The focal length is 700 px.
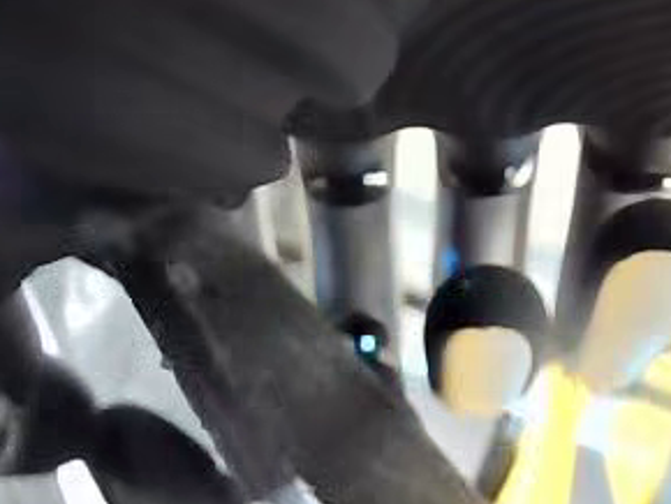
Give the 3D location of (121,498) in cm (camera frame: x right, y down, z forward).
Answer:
(-3.0, 3.4, 9.3)

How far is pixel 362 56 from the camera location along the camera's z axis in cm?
7.0

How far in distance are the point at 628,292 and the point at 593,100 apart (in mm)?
32

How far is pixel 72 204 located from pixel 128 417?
38mm

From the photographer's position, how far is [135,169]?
2.58 inches

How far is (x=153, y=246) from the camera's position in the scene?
8.2cm

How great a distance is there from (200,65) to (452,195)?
0.233 feet

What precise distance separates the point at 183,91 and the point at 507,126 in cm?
4.8

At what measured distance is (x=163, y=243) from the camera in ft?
0.270

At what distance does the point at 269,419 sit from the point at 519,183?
7.0cm

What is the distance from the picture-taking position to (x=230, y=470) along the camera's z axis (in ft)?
0.240

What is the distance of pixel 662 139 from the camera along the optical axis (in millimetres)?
95

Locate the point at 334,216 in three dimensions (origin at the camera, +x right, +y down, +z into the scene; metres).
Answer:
(0.000, -0.006, 0.129)

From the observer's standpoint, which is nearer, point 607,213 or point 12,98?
point 12,98

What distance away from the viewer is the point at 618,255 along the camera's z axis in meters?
0.103

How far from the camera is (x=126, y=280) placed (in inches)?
3.35

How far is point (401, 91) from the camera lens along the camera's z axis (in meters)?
0.094

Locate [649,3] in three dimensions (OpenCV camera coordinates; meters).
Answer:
(0.032, -0.025, 0.076)
